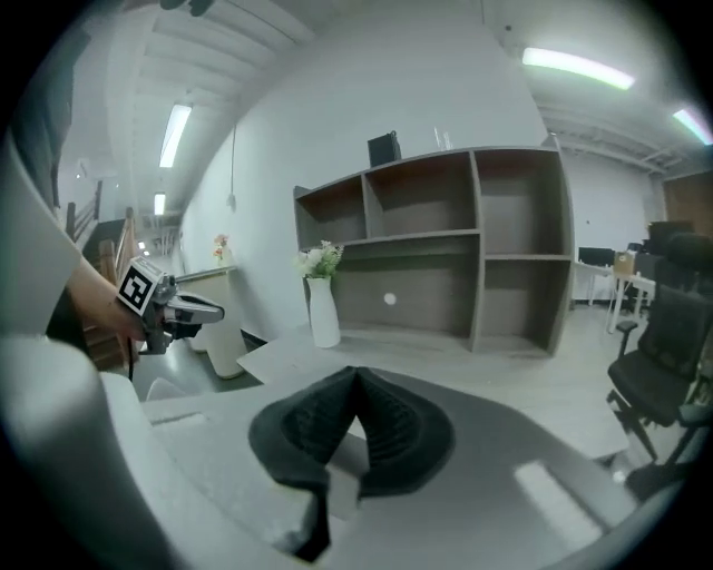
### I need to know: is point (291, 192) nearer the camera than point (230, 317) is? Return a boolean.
True

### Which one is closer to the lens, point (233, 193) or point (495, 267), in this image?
Point (495, 267).

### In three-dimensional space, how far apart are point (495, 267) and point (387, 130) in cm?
65.6cm.

